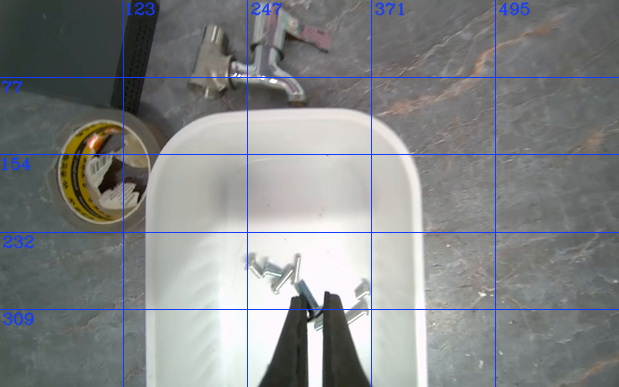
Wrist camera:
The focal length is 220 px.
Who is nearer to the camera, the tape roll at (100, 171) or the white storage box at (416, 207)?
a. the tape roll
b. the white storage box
b. the white storage box
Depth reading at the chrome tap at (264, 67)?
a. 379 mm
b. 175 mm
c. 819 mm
b. 175 mm
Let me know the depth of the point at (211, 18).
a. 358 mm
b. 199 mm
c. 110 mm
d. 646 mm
b. 199 mm
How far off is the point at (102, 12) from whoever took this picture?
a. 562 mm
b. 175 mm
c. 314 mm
b. 175 mm
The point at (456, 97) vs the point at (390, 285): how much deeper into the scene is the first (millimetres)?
31 mm
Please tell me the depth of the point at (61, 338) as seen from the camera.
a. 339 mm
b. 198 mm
b. 198 mm
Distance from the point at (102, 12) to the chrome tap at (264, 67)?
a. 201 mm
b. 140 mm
b. 140 mm
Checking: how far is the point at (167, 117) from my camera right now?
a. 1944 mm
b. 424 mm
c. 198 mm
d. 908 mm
c. 198 mm
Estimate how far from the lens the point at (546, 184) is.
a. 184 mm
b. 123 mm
a. 184 mm
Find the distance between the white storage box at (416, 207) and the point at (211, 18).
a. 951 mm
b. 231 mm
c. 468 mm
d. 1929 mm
b. 231 mm
